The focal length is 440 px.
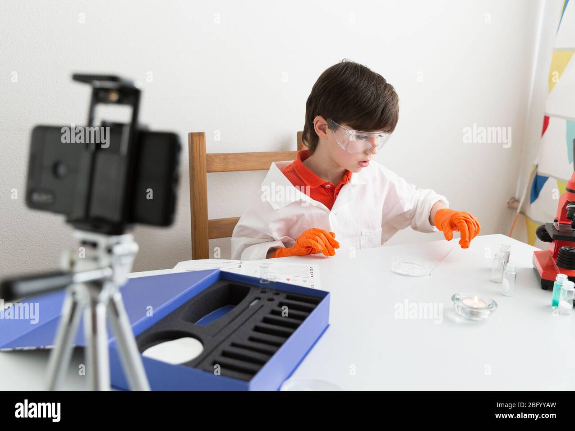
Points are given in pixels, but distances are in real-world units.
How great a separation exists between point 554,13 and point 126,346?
265 cm

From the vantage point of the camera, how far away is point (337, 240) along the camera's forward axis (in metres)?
1.49

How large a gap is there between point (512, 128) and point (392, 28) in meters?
0.97

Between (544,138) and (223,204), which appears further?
(544,138)

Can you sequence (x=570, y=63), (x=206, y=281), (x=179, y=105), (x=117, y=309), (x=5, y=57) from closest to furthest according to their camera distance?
(x=117, y=309)
(x=206, y=281)
(x=5, y=57)
(x=179, y=105)
(x=570, y=63)

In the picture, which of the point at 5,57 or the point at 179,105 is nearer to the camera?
the point at 5,57

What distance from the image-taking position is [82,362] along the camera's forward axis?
0.70 metres

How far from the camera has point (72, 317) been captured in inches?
15.1

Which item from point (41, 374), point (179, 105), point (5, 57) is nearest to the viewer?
point (41, 374)

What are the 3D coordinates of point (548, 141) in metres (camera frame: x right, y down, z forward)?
(1.35, -0.38, 2.29)

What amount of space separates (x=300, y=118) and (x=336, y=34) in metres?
0.40

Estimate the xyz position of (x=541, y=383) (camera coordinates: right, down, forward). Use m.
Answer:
(0.40, 0.27, 0.70)

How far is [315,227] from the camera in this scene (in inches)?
57.8

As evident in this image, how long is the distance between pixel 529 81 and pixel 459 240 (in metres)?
1.60

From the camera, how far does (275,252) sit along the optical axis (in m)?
1.35

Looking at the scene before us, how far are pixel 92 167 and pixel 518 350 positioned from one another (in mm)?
762

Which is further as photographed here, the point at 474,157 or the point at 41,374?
the point at 474,157

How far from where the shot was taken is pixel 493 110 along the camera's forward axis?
2.41m

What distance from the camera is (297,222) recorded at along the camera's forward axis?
1463mm

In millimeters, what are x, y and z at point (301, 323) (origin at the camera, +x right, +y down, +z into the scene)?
(23, 179, 730)

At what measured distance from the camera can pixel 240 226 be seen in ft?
4.77

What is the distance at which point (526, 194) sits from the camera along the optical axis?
2.52m

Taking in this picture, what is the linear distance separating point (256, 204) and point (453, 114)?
1.37 m
